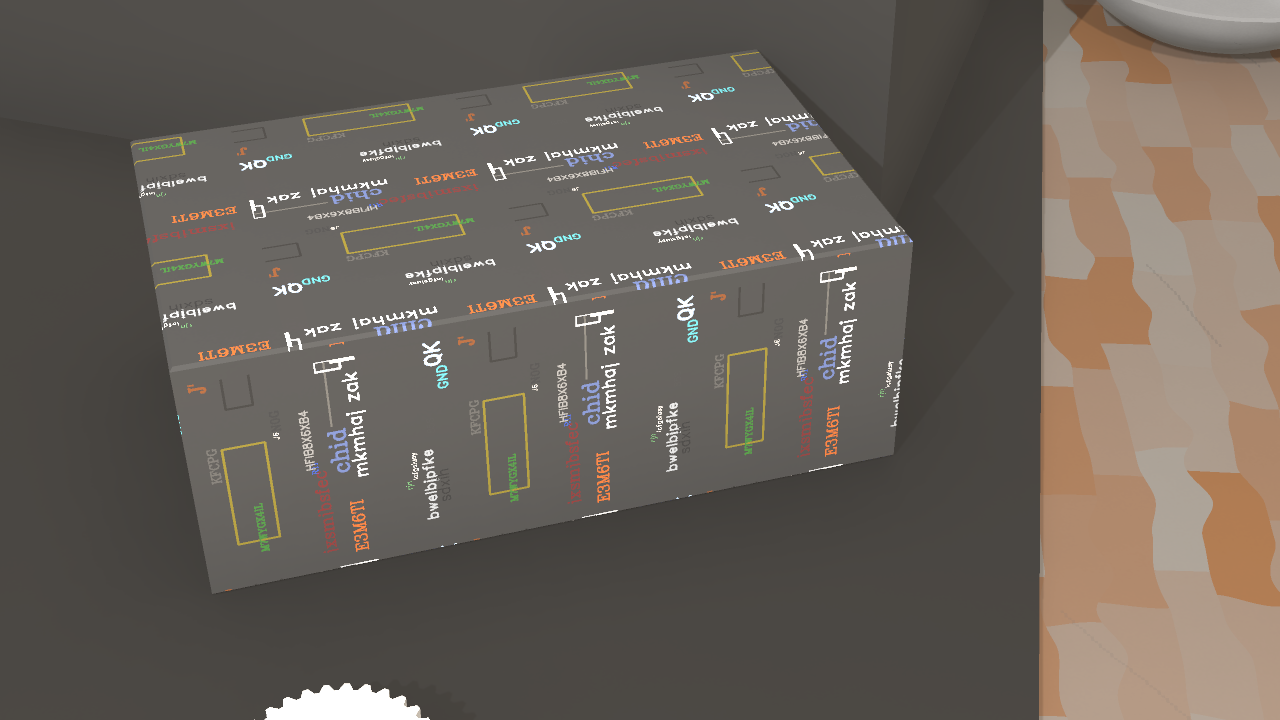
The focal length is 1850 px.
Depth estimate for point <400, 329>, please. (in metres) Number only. 0.389
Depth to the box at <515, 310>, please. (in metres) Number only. 0.395
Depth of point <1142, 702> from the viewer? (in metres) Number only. 0.388
